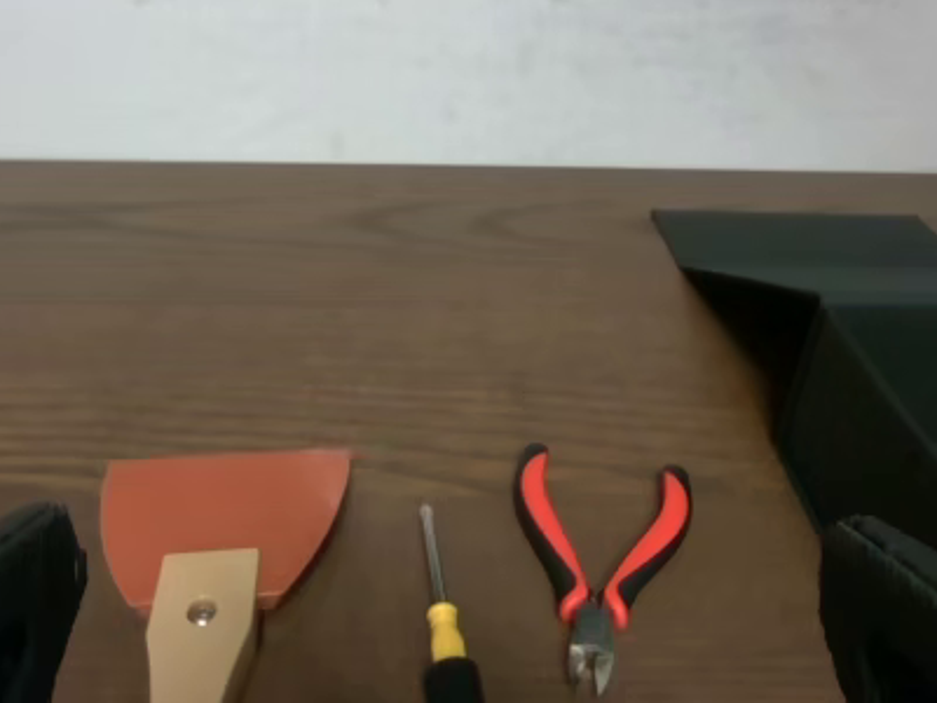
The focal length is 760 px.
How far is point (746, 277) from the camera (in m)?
0.40
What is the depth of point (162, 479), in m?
0.31
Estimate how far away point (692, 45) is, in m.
0.62
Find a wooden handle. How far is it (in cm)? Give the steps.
Position in the image: (202, 622)
Opposite edges: (149, 623), (254, 627)
Size in pixels = √((254 − 149)² + (627 − 623)²) = 105 px
Real size ≈ 3.5 cm
Depth = focal length × real size ÷ size in pixels = 760 × 3.5 ÷ 105 = 25.3 cm
